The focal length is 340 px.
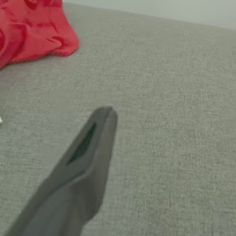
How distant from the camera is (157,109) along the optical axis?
10.83 inches

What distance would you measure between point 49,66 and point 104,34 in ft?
0.30

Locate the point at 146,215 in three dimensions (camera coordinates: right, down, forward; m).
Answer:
(0.018, 0.058, 0.206)

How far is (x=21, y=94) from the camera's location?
0.941ft

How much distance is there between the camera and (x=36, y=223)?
7.4cm

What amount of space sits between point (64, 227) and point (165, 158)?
167 millimetres

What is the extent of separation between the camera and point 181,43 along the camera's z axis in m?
0.38

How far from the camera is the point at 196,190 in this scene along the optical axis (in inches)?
8.59

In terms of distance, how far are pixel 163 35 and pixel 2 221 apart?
0.27 meters

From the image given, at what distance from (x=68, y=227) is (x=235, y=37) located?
392 millimetres

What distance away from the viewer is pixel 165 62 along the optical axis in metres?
0.34

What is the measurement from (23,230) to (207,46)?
34.5 centimetres

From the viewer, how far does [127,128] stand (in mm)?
258

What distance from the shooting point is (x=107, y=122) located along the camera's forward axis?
100mm

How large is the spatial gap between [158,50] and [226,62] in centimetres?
7.4

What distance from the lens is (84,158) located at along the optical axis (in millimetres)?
89

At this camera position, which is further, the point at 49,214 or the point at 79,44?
the point at 79,44

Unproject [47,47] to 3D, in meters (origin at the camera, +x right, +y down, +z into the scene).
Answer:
(-0.065, -0.067, 0.328)

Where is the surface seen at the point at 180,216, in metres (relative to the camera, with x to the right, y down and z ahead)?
(0.038, 0.059, 0.206)
